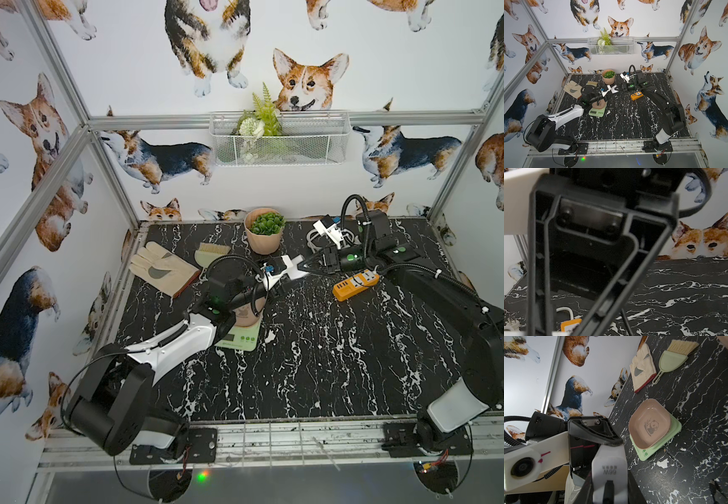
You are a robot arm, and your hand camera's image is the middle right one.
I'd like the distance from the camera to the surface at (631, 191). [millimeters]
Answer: It's about 100 mm away.
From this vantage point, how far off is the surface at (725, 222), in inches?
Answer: 26.4 in, roughly.
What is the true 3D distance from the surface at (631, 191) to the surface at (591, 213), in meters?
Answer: Close to 0.020 m.
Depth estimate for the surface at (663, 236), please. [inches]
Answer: The depth is 3.7 in.
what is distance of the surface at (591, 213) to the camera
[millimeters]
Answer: 91 mm or so.
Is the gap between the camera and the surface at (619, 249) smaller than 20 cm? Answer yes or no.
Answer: yes
